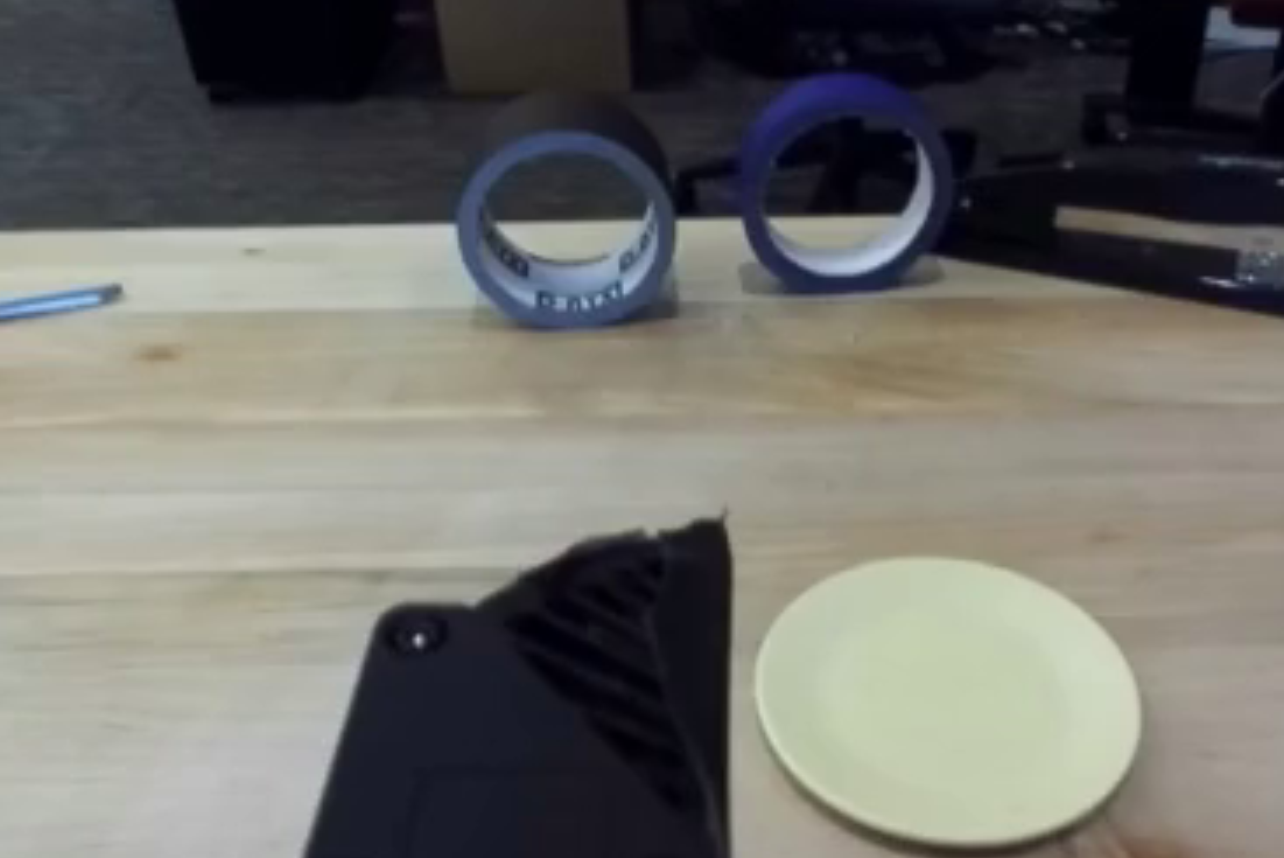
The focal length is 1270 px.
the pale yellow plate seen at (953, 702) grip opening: 0.12 m
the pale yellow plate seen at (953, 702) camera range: 0.39 m
